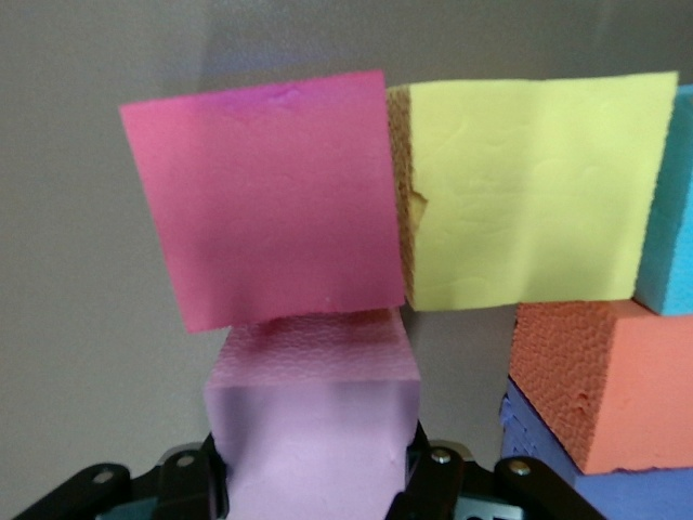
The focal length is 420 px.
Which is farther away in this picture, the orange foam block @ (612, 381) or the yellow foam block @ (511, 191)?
the orange foam block
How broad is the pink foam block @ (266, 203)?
about 5.7cm
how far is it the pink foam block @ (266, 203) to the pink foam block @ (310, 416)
about 5.9cm
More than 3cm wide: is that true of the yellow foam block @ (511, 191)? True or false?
true
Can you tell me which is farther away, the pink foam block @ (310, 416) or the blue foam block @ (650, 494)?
the blue foam block
